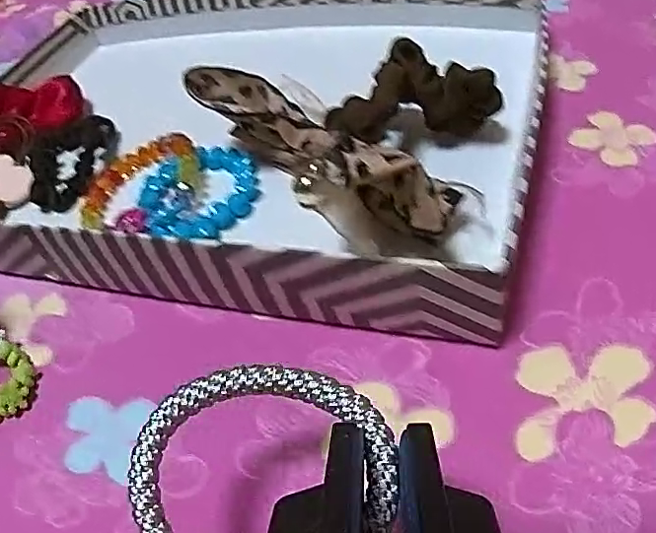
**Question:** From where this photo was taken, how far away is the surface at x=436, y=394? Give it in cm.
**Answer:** approx. 18.1 cm

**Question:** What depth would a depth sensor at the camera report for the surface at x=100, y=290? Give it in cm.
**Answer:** approx. 24.2 cm

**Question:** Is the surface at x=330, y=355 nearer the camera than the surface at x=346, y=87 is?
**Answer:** yes

